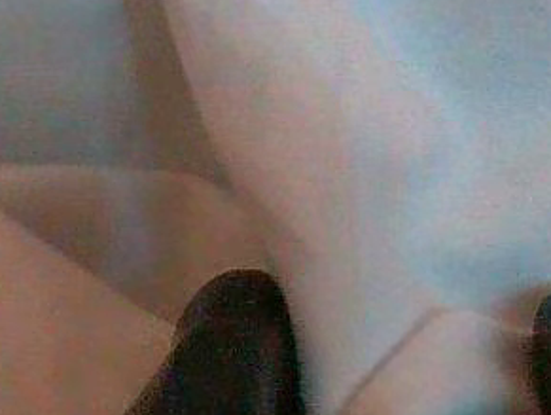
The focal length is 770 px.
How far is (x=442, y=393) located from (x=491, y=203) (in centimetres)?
2.7

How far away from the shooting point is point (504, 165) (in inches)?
3.80

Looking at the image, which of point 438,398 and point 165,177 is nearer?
point 438,398

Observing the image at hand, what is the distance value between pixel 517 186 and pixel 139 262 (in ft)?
0.163

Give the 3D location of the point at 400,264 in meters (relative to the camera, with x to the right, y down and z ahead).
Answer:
(0.014, 0.007, 0.085)

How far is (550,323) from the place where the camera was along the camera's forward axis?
0.279 ft

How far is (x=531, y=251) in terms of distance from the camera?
0.312ft

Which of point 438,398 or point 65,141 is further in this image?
point 65,141

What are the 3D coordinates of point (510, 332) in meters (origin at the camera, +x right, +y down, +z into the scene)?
(0.028, 0.015, 0.089)

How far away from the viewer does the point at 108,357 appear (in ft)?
0.288

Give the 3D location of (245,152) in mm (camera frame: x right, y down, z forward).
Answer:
(-3, -6, 85)

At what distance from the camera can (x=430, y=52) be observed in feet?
0.316

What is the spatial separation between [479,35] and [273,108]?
32 mm

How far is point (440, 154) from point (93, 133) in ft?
0.158

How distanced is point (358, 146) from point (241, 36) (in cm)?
1.7

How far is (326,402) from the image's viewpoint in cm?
8.1

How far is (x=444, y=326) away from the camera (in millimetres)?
86

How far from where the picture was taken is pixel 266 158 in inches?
3.30

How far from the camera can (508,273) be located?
0.306ft
